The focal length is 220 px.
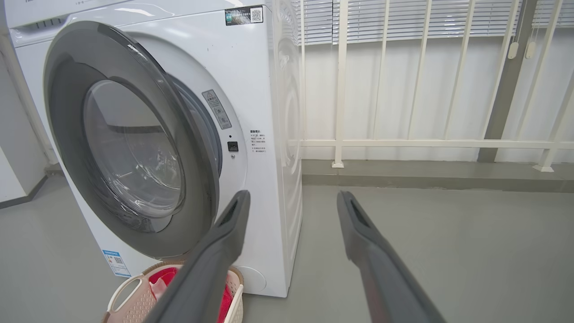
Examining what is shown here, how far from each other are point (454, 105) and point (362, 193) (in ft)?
2.258

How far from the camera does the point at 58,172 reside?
172.3cm

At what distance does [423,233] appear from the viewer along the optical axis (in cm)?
90.3

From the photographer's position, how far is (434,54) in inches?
47.15

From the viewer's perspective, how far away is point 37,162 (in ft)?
5.287

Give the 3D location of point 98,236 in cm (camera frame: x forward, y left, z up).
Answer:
(67.5, 58.5, -17.9)

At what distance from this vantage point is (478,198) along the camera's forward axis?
3.659 feet

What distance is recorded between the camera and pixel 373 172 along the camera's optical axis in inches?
52.22

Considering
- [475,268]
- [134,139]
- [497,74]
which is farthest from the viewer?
[497,74]

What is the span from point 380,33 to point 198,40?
117.1 centimetres

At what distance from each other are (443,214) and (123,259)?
1.315 metres

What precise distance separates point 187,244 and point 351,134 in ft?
4.241

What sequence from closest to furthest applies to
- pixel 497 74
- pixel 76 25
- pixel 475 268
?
1. pixel 76 25
2. pixel 475 268
3. pixel 497 74

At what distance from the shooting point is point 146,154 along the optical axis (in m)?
0.556

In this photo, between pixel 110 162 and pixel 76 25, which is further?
pixel 110 162

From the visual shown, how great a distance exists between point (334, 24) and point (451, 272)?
1.307 meters

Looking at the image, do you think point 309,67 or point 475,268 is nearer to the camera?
point 475,268

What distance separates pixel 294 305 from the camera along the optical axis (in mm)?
646

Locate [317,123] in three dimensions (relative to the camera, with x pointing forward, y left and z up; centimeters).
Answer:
(148.2, -21.8, 37.7)

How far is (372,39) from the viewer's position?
47.35 inches

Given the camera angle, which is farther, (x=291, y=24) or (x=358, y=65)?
(x=358, y=65)

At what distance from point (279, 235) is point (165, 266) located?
356 millimetres

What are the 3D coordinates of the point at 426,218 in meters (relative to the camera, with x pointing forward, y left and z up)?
(0.998, -0.651, -0.181)
